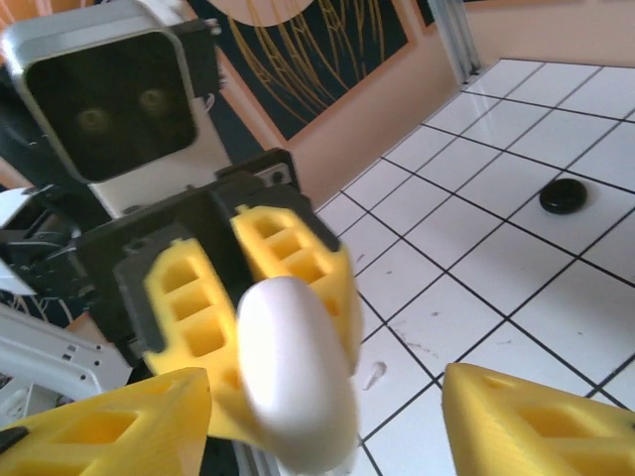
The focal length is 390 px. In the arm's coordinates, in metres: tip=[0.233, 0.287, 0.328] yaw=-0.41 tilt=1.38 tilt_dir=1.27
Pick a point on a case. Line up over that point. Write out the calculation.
Case: pixel (293, 372)
Where the gripper would land: (325, 386)
Error right in the image ≈ 0.000 m
Error up in the image ≈ -0.003 m
Image right, in the arm's axes = (cos(yaw), sin(yaw)) = (cos(-0.41), sin(-0.41)) = (0.917, -0.399)
Image up, in the arm's axes = (-sin(yaw), cos(yaw)) = (0.399, 0.917)
Move = error right · image right + error up · image up = 0.000 · (0.917, -0.399) + (-0.003) · (0.399, 0.917) = (-0.001, -0.003) m
Goal = tip + move = (0.233, 0.287) + (-0.001, -0.003) = (0.232, 0.284) m
Length of the move = √((-0.001)² + (-0.003)²) = 0.003 m
Lined up already (within 0.02 m)? 0.003 < 0.02, so yes
